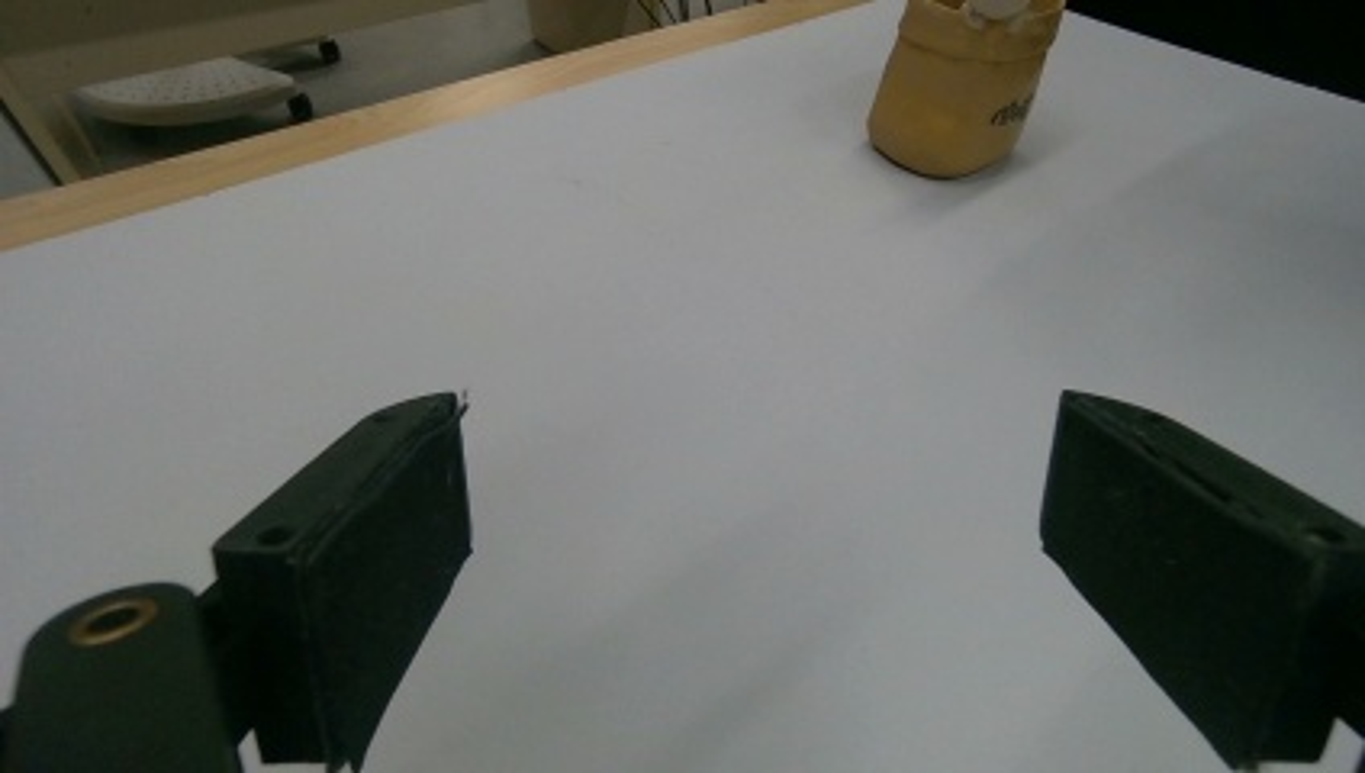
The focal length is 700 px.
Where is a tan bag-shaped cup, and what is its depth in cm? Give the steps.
Position in the image: (964, 66)
Edge pixels: (894, 54), (1031, 100)
Size in pixels = √((1031 − 894)² + (100 − 54)²) = 145 px
Real size ≈ 7.1 cm
Depth = focal length × real size ÷ size in pixels = 700 × 7.1 ÷ 145 = 34.3 cm
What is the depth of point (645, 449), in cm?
23.4
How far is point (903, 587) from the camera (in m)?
0.20
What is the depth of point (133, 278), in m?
0.29
